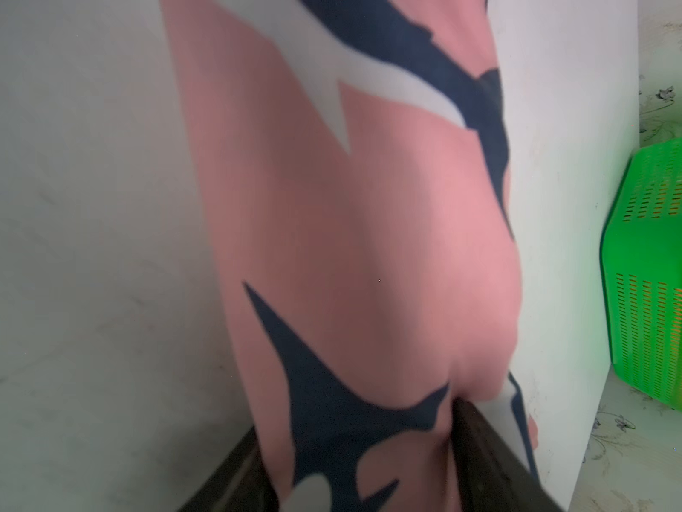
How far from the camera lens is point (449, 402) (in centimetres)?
7.9

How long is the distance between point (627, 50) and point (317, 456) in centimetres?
48.6

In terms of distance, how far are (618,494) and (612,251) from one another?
1.213ft

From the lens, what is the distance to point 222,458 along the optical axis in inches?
3.54

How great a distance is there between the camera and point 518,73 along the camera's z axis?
165 mm

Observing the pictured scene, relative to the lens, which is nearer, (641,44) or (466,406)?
(466,406)

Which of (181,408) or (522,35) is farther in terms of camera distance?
(522,35)

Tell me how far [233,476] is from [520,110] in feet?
0.71

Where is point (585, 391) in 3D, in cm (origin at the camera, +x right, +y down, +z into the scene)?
(33.7, 17.3, 36.9)

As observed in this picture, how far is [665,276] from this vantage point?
265mm

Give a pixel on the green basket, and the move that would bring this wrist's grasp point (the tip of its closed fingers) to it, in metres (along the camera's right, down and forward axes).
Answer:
(679,266), offset (0.321, -0.040, 0.158)

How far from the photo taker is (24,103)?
5.8 cm

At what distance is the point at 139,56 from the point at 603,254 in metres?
0.45

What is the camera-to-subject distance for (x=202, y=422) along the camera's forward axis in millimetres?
86

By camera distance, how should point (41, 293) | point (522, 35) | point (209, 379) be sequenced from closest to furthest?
point (41, 293) < point (209, 379) < point (522, 35)

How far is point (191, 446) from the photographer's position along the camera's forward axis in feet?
0.28

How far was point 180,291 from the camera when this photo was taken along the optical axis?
3.07 inches

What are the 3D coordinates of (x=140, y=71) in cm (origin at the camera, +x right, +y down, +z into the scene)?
(-4.4, -3.8, 6.7)
